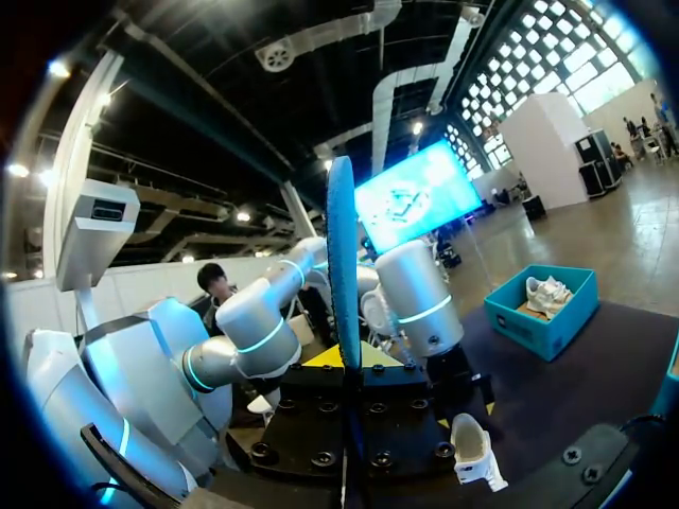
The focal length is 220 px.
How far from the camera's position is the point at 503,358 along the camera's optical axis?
561 mm

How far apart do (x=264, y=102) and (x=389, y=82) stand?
2.877 m

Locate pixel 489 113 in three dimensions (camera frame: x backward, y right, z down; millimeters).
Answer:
(-4713, 4059, -4413)

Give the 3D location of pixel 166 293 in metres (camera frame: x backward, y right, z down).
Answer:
(-2.580, -2.982, 0.513)

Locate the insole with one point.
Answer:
(342,264)

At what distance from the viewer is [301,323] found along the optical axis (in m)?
4.412

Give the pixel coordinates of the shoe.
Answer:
[473, 452]

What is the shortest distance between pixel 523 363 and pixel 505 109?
22.708 ft

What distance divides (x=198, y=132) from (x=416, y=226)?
423.4 centimetres

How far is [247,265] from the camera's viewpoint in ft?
15.745

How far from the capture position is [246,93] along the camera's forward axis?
3126 millimetres

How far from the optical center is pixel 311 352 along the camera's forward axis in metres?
4.038

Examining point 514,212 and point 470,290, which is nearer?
point 470,290

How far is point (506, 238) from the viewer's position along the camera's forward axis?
4.150 meters

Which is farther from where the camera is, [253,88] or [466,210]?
[253,88]

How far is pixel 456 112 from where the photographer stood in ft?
19.056

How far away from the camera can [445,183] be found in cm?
163.5

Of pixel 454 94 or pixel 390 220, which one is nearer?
pixel 390 220

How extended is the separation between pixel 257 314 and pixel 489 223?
22.143 feet
